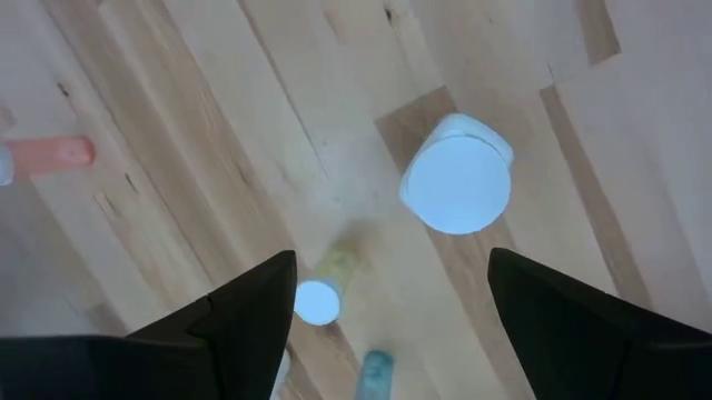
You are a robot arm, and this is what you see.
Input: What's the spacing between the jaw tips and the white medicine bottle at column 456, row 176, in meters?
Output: Something like 0.049 meters.
